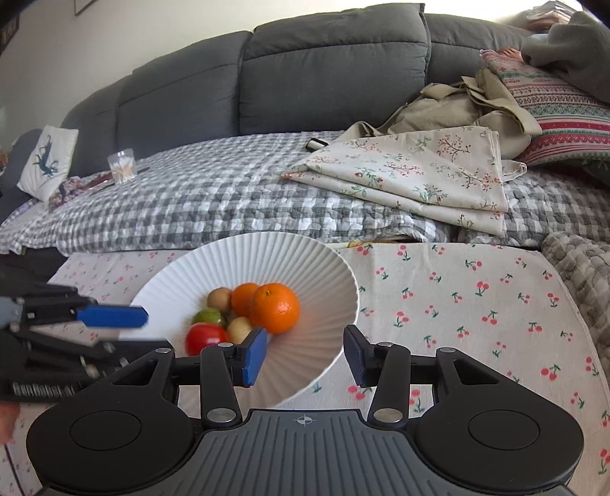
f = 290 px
(1) If the cherry-print cloth at <498, 303> were nudged toward the picture's centre line, which way would it travel, left or right?
Solution: left
(2) In the picture, is moving to the cherry-print cloth at <498, 303> from the centre a move away from or towards the left edge?
Solution: away from
